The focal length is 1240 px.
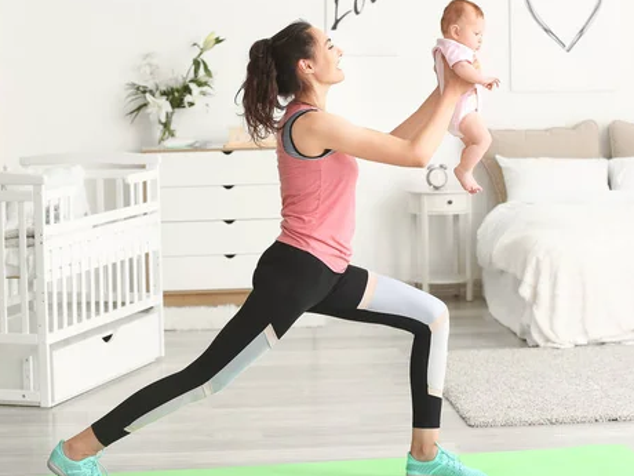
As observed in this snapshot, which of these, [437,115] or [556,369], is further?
[556,369]

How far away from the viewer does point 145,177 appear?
501 cm

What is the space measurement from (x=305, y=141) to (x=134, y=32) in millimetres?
3530

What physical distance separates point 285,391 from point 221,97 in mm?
2264

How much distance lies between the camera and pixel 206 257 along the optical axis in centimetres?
577

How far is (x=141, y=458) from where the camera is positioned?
353cm

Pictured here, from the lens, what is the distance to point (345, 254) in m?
2.99

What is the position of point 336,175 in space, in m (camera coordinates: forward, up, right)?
(2.91, 0.15, 0.05)

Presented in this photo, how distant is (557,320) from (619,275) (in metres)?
0.31

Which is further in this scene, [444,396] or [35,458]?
[444,396]

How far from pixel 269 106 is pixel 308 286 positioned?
428 millimetres

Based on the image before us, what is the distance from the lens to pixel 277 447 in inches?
143

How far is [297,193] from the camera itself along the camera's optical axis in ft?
9.57

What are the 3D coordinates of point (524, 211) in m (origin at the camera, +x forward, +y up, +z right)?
(5.66, 0.12, 0.95)

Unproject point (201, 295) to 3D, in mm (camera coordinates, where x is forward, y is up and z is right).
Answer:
(5792, -271, -538)

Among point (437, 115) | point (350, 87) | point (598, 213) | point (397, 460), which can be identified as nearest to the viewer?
point (437, 115)

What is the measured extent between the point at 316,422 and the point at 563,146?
2.92 m

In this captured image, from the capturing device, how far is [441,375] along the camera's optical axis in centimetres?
309

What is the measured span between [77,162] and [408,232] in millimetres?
1961

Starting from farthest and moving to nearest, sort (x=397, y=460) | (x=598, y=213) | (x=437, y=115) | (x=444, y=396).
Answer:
(x=598, y=213)
(x=444, y=396)
(x=397, y=460)
(x=437, y=115)

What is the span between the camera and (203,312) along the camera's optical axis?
5.75 meters

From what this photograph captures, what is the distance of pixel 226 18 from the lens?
6197mm

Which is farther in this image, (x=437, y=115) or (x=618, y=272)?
(x=618, y=272)
